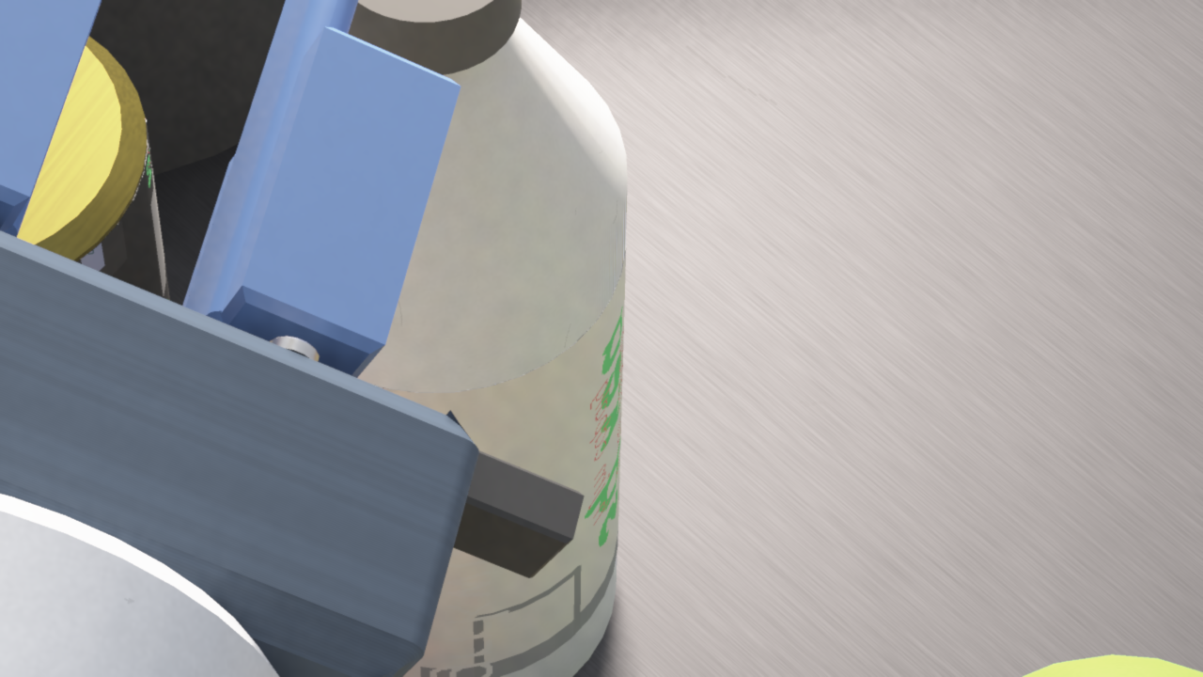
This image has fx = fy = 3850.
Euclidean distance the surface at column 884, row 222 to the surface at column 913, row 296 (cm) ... 2
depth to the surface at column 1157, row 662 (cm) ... 67
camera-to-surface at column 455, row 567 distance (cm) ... 69
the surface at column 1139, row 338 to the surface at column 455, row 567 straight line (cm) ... 17
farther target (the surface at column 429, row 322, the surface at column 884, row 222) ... surface at column 884, row 222
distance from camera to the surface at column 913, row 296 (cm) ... 79
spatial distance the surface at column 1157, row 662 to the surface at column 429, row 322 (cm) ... 15
